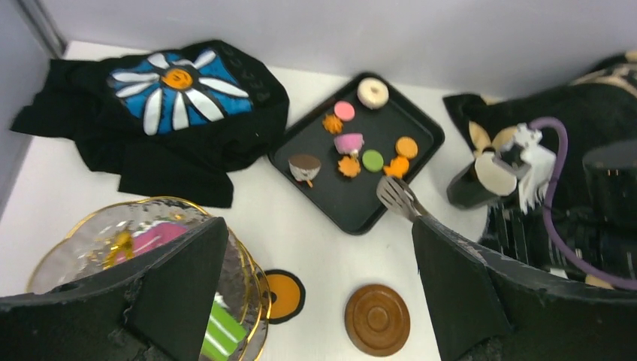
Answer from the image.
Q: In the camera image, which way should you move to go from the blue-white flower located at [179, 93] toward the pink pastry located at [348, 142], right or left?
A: right
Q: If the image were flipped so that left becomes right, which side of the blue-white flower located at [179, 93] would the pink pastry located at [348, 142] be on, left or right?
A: left
